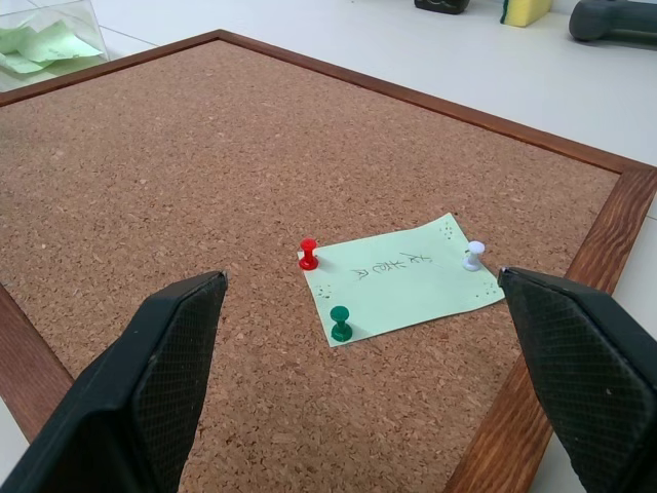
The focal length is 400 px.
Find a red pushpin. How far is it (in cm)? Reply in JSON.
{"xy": [309, 262], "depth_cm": 17.4}
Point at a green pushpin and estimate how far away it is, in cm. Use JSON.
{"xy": [341, 333], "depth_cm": 14.9}
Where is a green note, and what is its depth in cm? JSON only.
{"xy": [397, 279], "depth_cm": 16.8}
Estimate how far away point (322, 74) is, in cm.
33.1
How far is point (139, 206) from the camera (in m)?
0.203
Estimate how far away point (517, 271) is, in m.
0.093
